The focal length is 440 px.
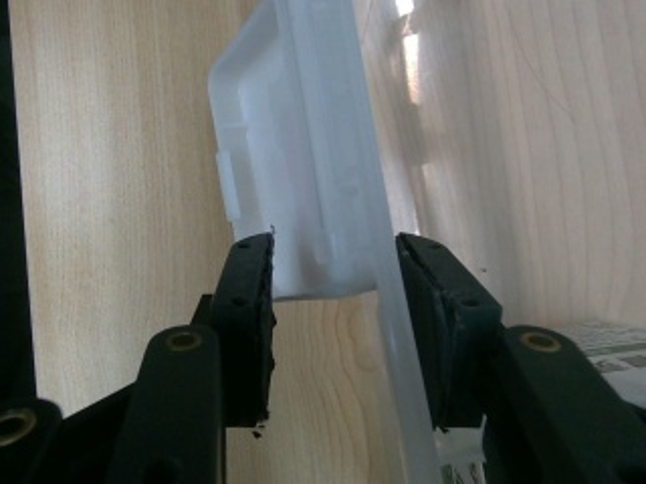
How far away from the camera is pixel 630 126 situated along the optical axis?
6.97 inches

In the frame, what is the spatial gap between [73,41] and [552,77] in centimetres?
19.5

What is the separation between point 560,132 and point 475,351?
140 mm

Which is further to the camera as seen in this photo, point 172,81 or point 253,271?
point 172,81

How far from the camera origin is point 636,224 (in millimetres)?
175

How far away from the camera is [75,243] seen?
6.70 inches

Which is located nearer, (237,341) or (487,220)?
(237,341)

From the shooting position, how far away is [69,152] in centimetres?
17.2

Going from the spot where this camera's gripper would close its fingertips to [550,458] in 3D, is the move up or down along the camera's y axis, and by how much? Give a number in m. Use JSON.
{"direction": "down", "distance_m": 0.018}

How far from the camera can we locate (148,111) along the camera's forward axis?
0.571ft

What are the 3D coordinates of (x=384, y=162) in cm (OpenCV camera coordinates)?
(2.4, -3.1, 17.5)

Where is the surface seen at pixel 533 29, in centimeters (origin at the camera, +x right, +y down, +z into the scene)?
(8.4, -8.5, 17.9)

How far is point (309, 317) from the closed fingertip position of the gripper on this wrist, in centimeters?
6.2

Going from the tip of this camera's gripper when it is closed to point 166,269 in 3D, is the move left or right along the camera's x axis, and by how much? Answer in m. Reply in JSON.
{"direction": "left", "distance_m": 0.064}

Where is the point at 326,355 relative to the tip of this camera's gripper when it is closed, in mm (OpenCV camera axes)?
(-1, 37, 56)

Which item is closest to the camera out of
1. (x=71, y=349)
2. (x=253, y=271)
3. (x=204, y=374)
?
(x=204, y=374)

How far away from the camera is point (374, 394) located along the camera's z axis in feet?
0.553

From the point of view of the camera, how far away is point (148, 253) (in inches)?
6.71

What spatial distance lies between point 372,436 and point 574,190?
122mm

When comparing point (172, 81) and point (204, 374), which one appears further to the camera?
point (172, 81)

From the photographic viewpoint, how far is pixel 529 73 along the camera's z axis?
178mm

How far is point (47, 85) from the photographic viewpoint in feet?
0.571

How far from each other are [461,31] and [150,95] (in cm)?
12.8

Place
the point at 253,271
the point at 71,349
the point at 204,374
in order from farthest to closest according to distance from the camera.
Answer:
the point at 71,349, the point at 253,271, the point at 204,374

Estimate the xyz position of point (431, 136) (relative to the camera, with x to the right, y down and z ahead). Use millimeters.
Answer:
(42, -42, 175)

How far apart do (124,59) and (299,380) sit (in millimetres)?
148

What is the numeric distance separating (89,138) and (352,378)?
14.2 centimetres
